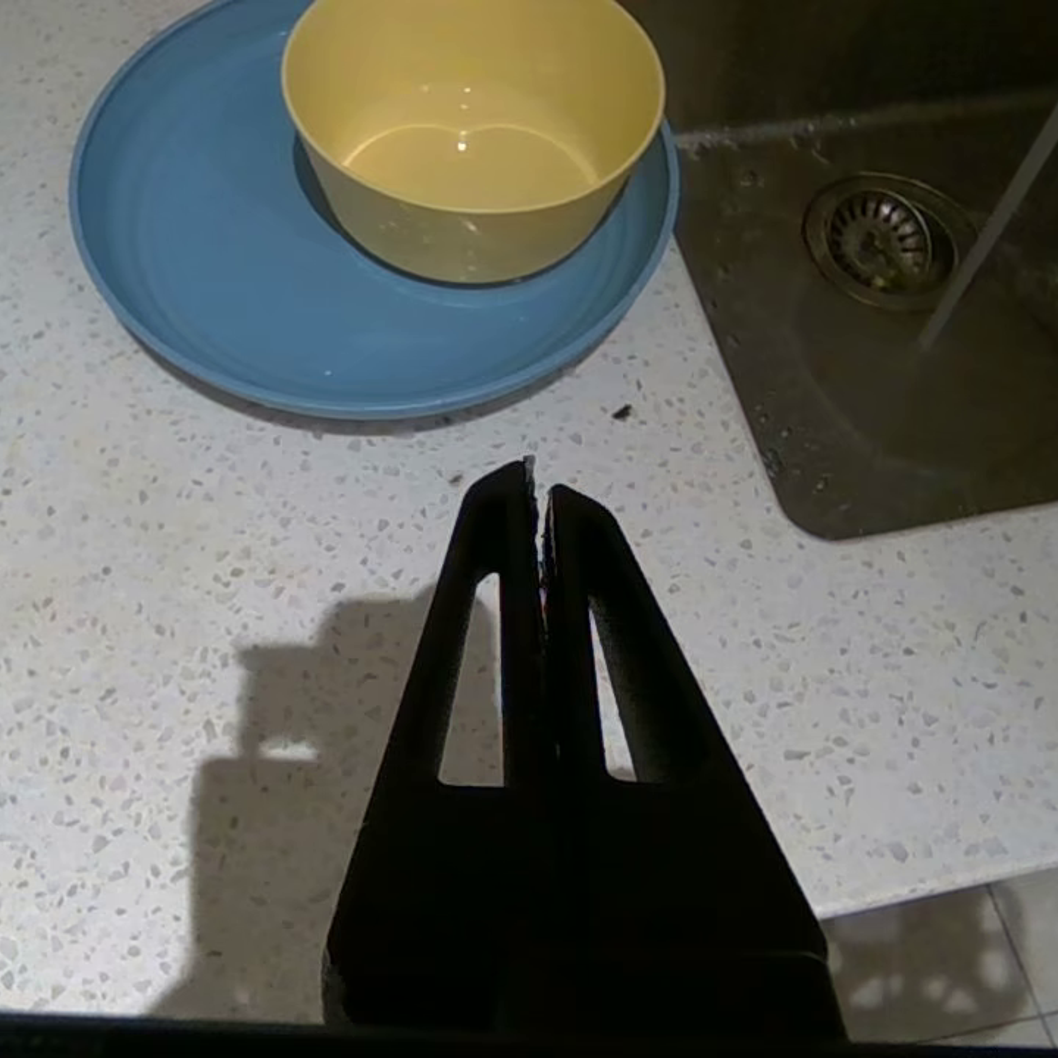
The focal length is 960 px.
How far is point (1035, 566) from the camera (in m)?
0.287
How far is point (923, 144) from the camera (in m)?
0.661
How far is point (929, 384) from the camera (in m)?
0.578
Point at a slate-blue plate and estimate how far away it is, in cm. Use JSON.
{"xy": [241, 288], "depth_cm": 31.5}
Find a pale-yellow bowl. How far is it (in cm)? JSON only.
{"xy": [476, 105], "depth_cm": 34.8}
